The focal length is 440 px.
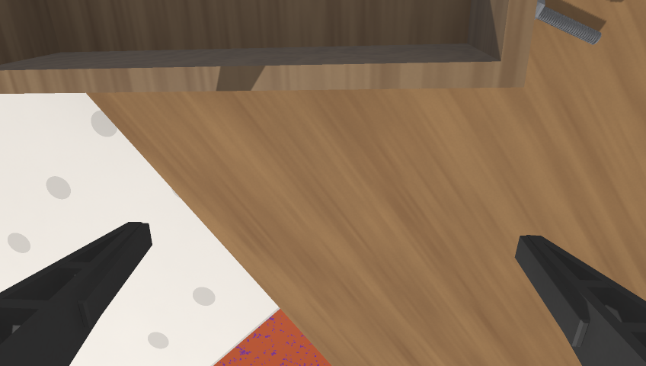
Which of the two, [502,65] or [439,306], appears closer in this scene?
[502,65]

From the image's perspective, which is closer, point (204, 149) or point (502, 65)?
point (502, 65)

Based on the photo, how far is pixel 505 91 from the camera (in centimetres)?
17.8

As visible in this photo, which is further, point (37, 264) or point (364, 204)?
point (37, 264)

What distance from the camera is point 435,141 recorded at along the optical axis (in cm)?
18.9

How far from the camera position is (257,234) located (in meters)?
0.216

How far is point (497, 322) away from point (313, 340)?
3.84 inches

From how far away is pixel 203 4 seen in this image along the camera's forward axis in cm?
17.1

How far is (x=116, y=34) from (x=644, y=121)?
0.717 feet

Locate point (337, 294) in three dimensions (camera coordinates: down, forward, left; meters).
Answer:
(0.058, 0.226, -0.007)

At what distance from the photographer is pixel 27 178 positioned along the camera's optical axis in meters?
0.216

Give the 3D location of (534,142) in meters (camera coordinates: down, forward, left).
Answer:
(-0.017, 0.185, -0.090)

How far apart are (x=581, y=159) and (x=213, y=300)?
0.630ft

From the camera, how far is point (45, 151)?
20.9cm

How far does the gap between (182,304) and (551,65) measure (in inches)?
8.40

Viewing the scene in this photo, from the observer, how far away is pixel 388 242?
0.211 m

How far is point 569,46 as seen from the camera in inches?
6.64
